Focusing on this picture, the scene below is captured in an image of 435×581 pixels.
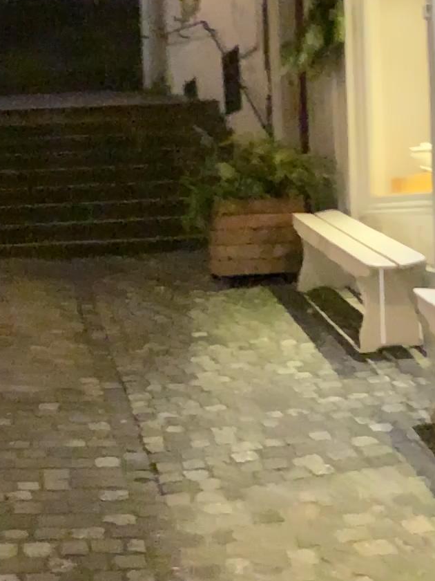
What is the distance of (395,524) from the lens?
10.4ft

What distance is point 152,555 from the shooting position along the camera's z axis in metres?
3.10

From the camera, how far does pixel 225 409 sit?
4.42 metres

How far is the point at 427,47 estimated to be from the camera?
5039 mm

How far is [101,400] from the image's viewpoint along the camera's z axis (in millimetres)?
4636
